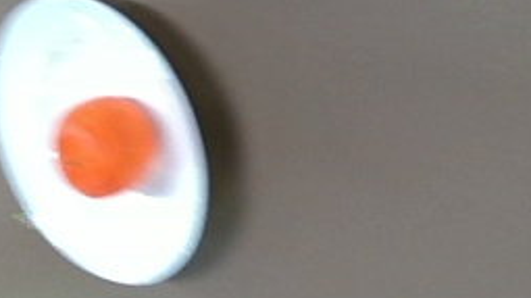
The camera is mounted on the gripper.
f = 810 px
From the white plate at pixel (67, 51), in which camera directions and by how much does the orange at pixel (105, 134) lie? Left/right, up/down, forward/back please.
Right 37 mm, down 63 mm, back 59 mm.

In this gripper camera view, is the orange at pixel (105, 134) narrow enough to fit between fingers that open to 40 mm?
No.

